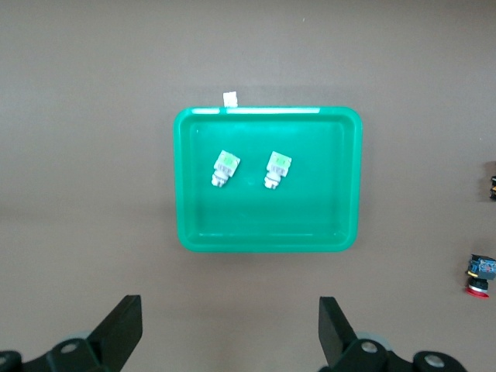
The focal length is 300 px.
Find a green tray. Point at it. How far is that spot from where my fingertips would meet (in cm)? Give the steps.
Where the fingertips would meet: pixel (231, 302), depth ≈ 16.4 cm
Green tray: pixel (308, 215), depth ≈ 58.6 cm
Ahead = object depth - fingertip depth = 58.6 - 16.4 = 42.2 cm
Right of the fingertips ≈ 12.4 cm
Down from the fingertips ≈ -1.2 cm
Total distance = √(ahead² + right² + down²) = √(42.2² + 12.4² + (-1.2)²) = 44.0 cm
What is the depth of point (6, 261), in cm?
60.8
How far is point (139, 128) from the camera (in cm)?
55.7
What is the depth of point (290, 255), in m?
0.60
